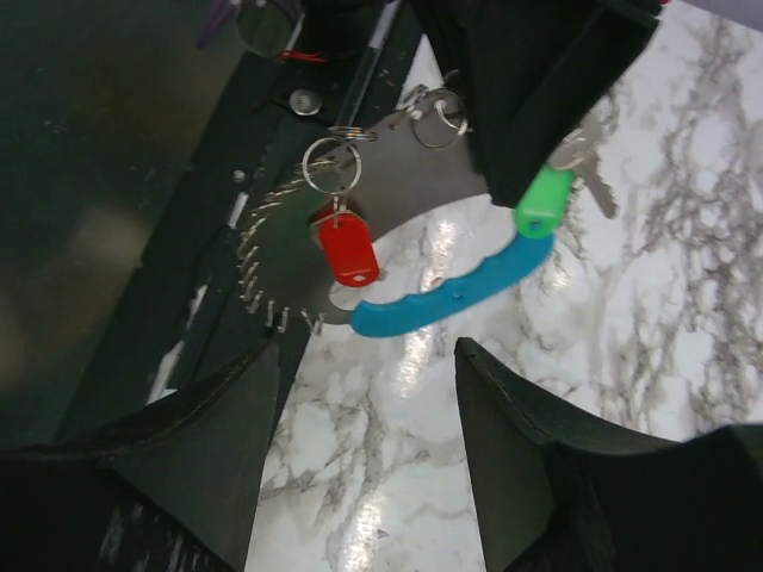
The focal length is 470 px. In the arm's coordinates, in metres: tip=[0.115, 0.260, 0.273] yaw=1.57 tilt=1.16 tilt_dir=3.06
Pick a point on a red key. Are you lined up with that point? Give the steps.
Red key: pixel (346, 248)
Spot straight below the gripper: (327, 398)
Error right in the picture ~ -0.002 m
Error up in the picture ~ 0.052 m
Picture right, in the arm's axes = (cos(yaw), sin(yaw)) = (cos(1.57), sin(1.57)) = (0.001, 1.000)
Picture up, in the arm's axes = (-sin(yaw), cos(yaw)) = (-1.000, 0.001)
Move = error right * picture right + error up * picture up = -0.002 * (0.001, 1.000) + 0.052 * (-1.000, 0.001) = (-0.052, -0.002) m
Goal = tip + move = (0.115, 0.260) + (-0.052, -0.002) = (0.063, 0.258) m
Length of the move = sqrt((-0.052)**2 + (-0.002)**2) = 0.052 m
Lined up (within 0.02 m)? 0.052 >= 0.02, so no
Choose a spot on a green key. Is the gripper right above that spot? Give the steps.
Green key: pixel (545, 200)
Spot straight below the gripper: (327, 398)
Error right in the picture ~ 0.078 m
Error up in the picture ~ 0.066 m
Picture right, in the arm's axes = (cos(yaw), sin(yaw)) = (cos(1.57), sin(1.57)) = (0.001, 1.000)
Picture up, in the arm's axes = (-sin(yaw), cos(yaw)) = (-1.000, 0.001)
Move = error right * picture right + error up * picture up = 0.078 * (0.001, 1.000) + 0.066 * (-1.000, 0.001) = (-0.066, 0.078) m
Goal = tip + move = (0.115, 0.260) + (-0.066, 0.078) = (0.049, 0.338) m
Length of the move = sqrt((-0.066)**2 + 0.078**2) = 0.102 m
Lined up (within 0.02 m)? 0.102 >= 0.02, so no
